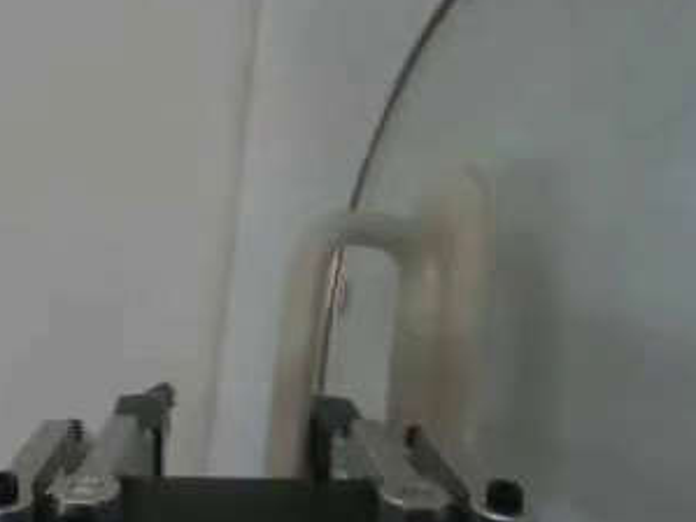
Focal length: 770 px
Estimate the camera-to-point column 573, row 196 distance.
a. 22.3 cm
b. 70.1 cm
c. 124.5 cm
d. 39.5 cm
a

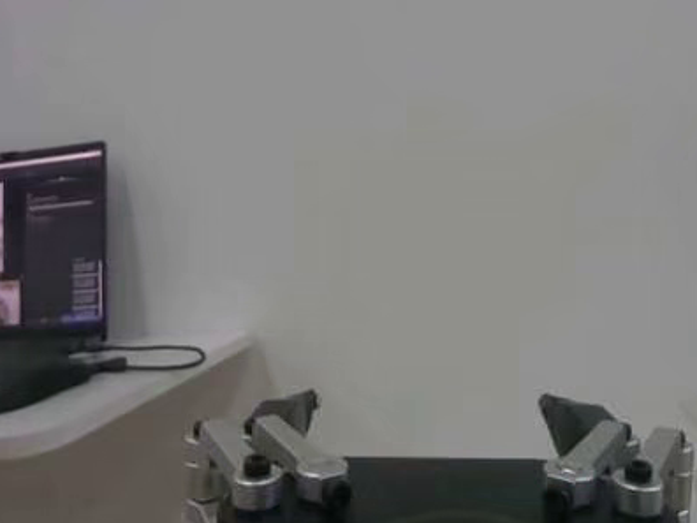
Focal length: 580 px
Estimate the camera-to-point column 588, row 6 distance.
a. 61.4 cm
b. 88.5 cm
a

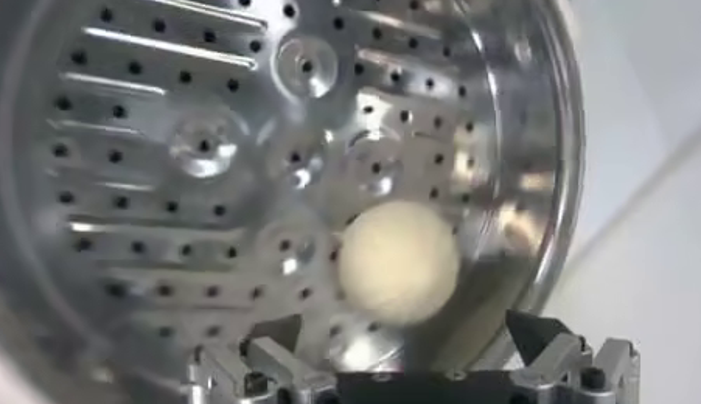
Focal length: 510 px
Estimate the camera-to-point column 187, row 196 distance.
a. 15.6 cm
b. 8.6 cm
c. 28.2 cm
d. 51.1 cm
c

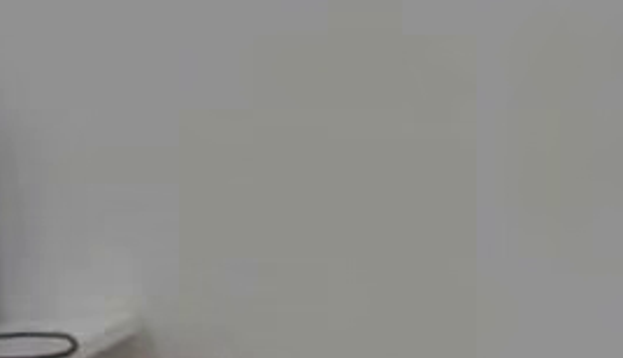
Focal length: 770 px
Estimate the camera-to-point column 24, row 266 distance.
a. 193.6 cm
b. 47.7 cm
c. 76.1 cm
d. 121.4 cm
c

